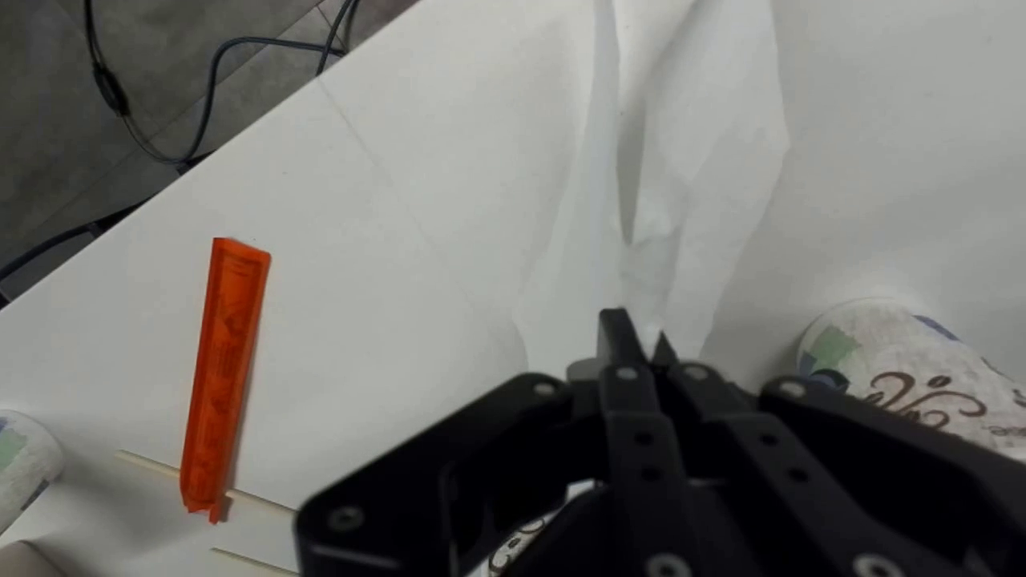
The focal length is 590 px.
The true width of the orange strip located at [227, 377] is 0.031m.
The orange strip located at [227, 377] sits 0.339m from the camera.
